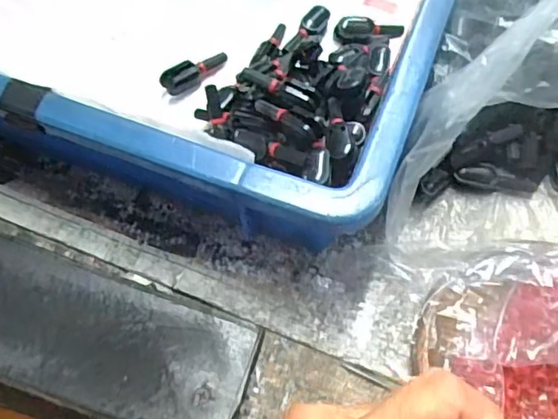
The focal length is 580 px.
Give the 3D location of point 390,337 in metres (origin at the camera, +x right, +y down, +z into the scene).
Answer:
(0.053, 0.061, 0.275)

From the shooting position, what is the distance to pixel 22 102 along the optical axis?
242 millimetres

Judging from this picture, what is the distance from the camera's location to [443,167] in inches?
11.91

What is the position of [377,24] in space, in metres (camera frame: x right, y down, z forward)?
(0.060, -0.113, 0.356)

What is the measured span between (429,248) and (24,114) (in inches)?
7.83

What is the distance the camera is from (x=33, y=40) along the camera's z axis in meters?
0.34

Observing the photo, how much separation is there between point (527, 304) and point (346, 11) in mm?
210

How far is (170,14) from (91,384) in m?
0.23

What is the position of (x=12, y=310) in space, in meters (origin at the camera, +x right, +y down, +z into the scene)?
(-0.123, 0.047, 0.268)

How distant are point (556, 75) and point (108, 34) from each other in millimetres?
250

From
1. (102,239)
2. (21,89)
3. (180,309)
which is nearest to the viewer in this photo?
(21,89)

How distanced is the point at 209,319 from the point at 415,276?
0.340 ft

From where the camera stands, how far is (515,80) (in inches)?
10.87

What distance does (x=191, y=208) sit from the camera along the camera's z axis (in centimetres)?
30.7

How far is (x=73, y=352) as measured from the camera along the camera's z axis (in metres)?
0.26

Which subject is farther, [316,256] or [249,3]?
[249,3]

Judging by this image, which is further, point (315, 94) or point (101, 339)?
point (315, 94)

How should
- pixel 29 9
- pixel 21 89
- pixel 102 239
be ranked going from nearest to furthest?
pixel 21 89 < pixel 102 239 < pixel 29 9

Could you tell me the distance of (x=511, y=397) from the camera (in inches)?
9.83

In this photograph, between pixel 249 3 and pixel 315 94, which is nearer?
pixel 315 94

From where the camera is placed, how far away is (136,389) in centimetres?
25.4

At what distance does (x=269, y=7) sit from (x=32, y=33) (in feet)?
0.47

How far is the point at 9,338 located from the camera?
0.26 metres
